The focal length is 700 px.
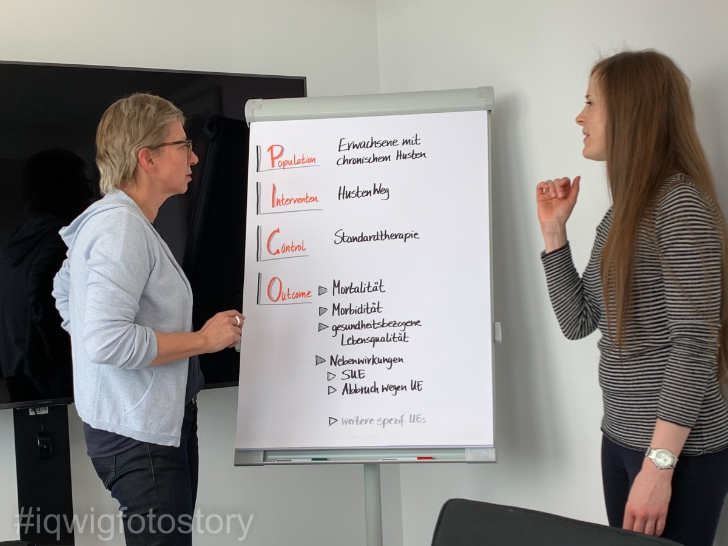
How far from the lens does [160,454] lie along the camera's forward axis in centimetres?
156

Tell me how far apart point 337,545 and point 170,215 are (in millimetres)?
1497

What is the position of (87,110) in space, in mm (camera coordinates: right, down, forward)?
(-866, -509, 2203)

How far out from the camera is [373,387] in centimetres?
198

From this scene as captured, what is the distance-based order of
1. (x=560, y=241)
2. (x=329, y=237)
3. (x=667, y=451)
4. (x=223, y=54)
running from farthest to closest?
(x=223, y=54) > (x=329, y=237) > (x=560, y=241) > (x=667, y=451)

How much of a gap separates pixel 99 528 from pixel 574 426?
1628 mm

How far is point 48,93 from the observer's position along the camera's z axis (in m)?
2.15

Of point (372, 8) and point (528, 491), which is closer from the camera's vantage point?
point (528, 491)

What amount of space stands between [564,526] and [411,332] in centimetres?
90

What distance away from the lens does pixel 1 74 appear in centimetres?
209

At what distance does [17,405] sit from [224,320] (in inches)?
32.2

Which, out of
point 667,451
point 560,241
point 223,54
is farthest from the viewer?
point 223,54

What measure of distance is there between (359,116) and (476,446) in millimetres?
1029

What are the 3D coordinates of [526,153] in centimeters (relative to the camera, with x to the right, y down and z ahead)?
(53, -39, 229)

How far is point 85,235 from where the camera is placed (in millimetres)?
1540

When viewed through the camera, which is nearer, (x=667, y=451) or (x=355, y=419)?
(x=667, y=451)

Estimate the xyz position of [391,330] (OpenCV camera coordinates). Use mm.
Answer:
(79, 165, 2010)

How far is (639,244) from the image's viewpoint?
141 centimetres

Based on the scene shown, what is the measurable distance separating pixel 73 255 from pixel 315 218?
2.41 ft

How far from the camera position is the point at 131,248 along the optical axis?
1.51 m

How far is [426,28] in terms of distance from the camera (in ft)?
8.88

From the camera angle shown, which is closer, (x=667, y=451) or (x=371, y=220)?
(x=667, y=451)

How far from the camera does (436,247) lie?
204 cm
